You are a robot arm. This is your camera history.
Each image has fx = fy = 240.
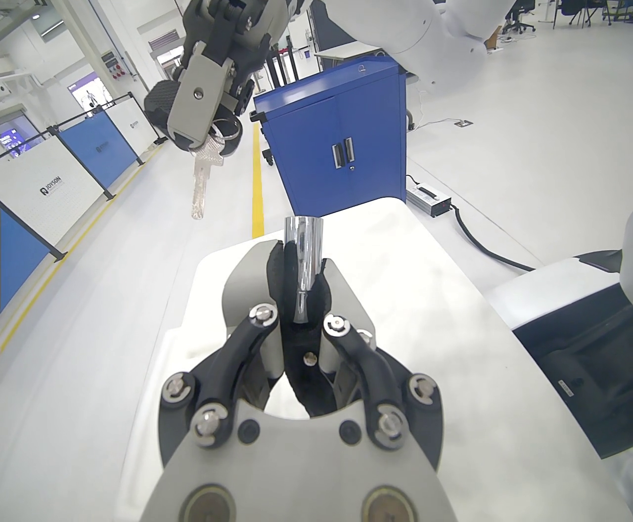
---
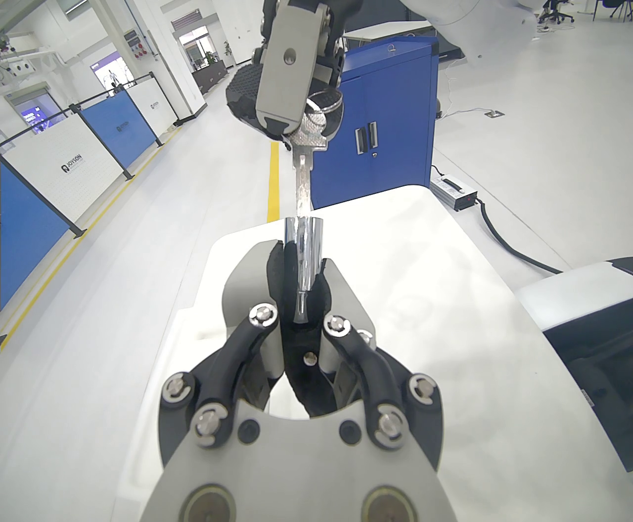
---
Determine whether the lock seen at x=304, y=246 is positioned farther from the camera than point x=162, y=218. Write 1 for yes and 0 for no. 0
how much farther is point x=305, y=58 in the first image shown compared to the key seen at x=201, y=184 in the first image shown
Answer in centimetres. 417 cm.
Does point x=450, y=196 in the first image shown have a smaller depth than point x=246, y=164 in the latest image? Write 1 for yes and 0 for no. 1
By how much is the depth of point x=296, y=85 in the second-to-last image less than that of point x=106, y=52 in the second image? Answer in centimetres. 287 cm.
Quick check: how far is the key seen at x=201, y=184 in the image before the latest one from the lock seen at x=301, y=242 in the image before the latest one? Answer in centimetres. 9 cm.
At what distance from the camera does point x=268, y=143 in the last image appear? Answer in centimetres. 286 cm.
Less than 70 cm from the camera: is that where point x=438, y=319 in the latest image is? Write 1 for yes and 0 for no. 1
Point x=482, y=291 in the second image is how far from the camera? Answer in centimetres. 37 cm.
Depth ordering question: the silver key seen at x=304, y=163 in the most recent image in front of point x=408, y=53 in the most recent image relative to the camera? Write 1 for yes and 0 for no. 1
